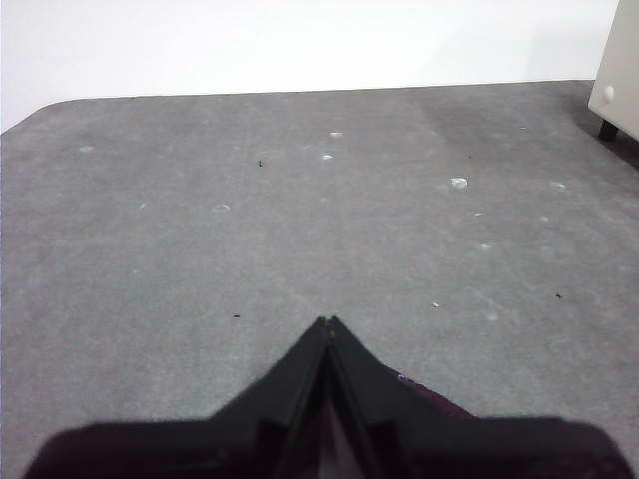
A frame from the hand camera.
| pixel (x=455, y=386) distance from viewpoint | 25 cm |
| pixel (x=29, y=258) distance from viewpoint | 36 cm |
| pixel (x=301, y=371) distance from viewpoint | 10 cm |
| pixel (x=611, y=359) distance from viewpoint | 27 cm |
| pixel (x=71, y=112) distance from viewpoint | 66 cm |
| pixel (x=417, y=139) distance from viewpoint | 55 cm |
